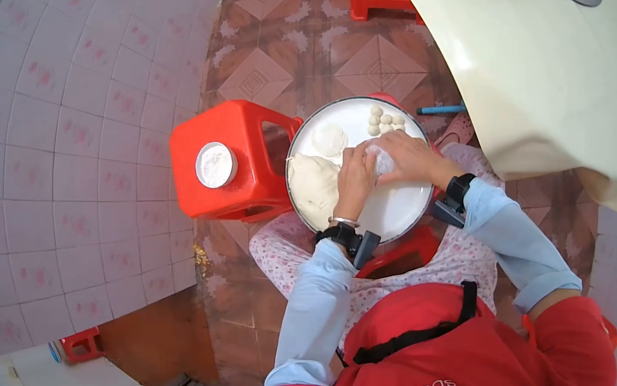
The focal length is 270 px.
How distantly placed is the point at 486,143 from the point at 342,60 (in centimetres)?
91.8

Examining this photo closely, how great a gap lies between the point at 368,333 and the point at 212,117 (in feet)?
2.168

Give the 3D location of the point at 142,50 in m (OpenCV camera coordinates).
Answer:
(-0.698, -0.556, 0.809)

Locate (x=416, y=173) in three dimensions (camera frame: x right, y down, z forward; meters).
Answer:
(0.191, -0.033, 0.443)

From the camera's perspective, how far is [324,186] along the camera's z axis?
55.3cm

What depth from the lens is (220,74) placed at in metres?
1.237

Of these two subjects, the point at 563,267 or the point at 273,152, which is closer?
the point at 563,267

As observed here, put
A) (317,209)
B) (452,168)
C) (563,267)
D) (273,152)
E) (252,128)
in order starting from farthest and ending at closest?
(273,152) → (252,128) → (317,209) → (452,168) → (563,267)

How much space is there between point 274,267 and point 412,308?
0.334 metres

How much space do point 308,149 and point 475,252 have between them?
0.440 metres

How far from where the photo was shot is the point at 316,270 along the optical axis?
0.385m

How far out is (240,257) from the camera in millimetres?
1229

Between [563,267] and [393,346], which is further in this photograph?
[393,346]

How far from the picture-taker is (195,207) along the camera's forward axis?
71.1cm

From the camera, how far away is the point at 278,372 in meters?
0.263

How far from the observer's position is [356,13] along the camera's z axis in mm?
1015

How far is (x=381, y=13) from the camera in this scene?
1.014m

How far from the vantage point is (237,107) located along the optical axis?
26.77 inches

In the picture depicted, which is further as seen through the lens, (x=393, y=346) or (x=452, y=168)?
(x=452, y=168)

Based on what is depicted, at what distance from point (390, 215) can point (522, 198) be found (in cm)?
82.7

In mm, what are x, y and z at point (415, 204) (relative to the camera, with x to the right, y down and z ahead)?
(231, 27, 542)

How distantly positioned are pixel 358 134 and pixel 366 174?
0.151 m

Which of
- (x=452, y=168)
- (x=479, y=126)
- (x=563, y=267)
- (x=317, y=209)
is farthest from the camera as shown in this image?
(x=317, y=209)
